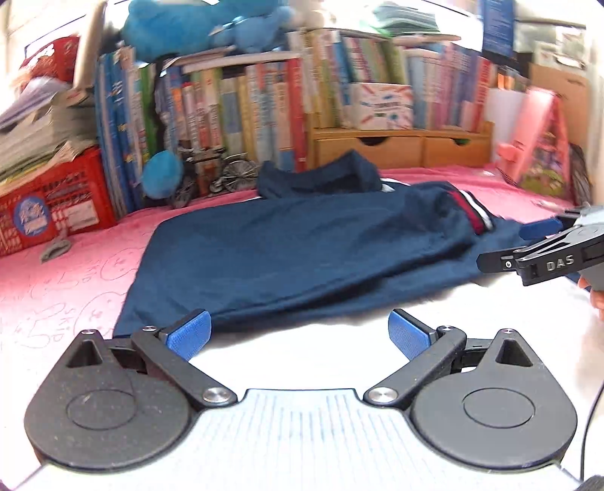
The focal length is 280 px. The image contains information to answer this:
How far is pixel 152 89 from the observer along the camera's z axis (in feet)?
1.16

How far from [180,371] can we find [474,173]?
64.5 cm

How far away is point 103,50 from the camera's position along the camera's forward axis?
0.28 m

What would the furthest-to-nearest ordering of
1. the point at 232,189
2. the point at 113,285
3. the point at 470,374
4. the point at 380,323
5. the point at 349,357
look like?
the point at 232,189
the point at 113,285
the point at 380,323
the point at 349,357
the point at 470,374

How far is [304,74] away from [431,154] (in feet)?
1.03

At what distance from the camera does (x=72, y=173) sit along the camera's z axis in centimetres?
33.1

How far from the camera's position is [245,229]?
11.87 inches

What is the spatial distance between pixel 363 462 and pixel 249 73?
0.51 m

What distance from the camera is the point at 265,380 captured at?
157mm

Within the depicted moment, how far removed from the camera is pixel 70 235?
37.0 centimetres

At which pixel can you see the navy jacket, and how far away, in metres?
(310, 249), 0.267 metres

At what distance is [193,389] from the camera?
61 mm

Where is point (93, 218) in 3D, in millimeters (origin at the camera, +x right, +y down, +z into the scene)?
(-351, -42, 378)

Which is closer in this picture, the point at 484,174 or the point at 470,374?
the point at 470,374

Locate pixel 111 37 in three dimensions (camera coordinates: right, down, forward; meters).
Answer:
(-0.315, -0.342, 0.288)

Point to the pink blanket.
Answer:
(76, 272)

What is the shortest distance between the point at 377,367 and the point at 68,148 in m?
0.42

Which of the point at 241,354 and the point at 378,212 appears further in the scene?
the point at 378,212

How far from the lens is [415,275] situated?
22.9 cm
